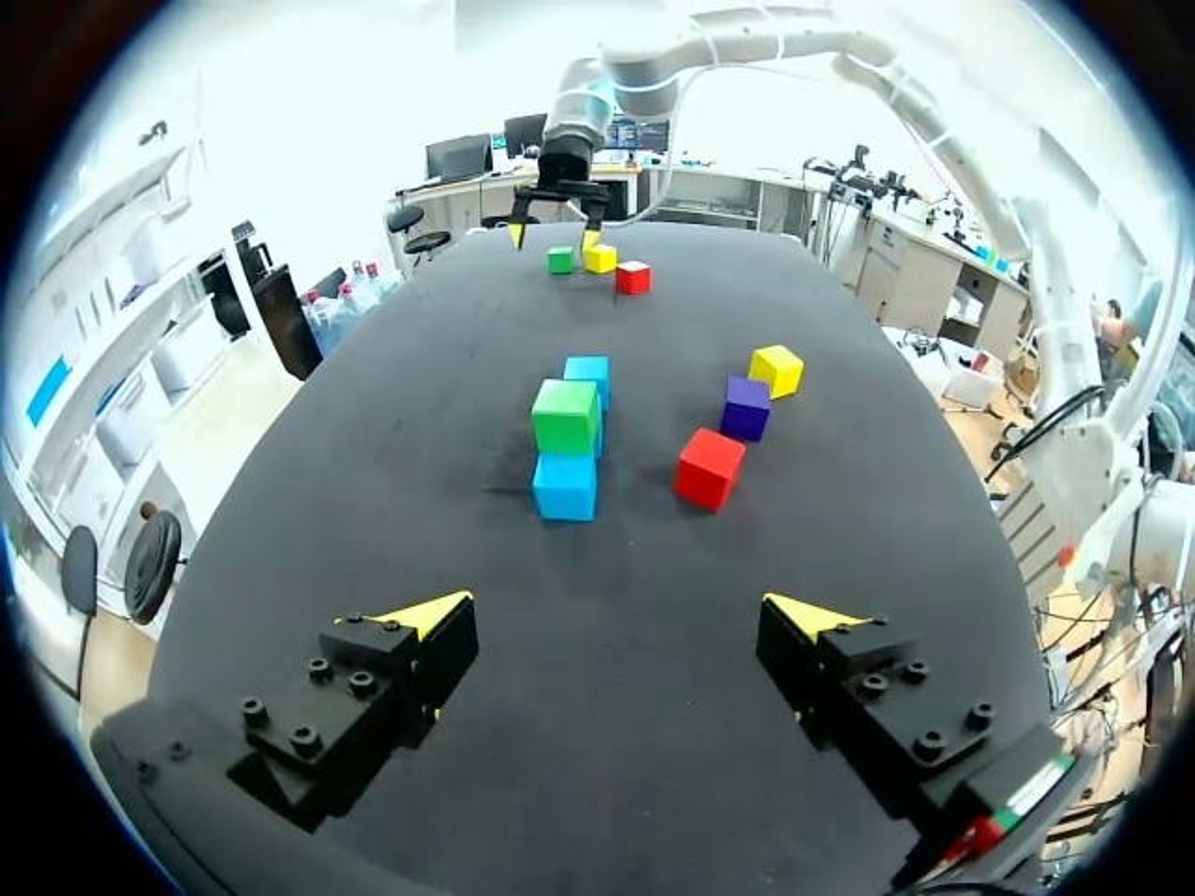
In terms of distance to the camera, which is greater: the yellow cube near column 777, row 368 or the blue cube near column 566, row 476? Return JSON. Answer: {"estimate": "yellow cube"}
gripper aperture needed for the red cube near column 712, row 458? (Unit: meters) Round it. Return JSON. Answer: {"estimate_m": 0.03}
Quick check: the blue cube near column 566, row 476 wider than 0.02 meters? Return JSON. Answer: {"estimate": true}
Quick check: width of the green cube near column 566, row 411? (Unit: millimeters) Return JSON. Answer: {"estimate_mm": 34}
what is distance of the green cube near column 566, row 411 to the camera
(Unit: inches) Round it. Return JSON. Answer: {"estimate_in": 8}
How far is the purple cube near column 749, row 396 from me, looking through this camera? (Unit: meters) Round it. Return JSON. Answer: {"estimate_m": 0.25}
